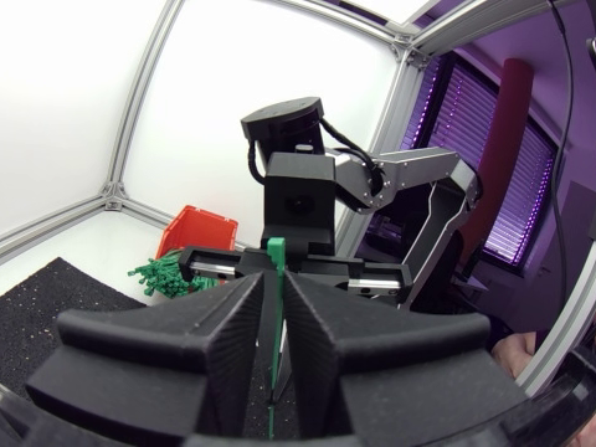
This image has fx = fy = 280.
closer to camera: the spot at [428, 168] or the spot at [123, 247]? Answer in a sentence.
It's the spot at [428, 168].
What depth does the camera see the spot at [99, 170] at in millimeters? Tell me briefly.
Roughly 659 millimeters from the viewpoint.
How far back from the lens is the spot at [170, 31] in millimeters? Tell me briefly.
626 millimeters, roughly.
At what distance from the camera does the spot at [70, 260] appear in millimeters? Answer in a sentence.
The spot at [70, 260] sits about 440 millimeters away.
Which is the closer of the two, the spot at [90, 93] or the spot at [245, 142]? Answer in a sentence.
That would be the spot at [90, 93].
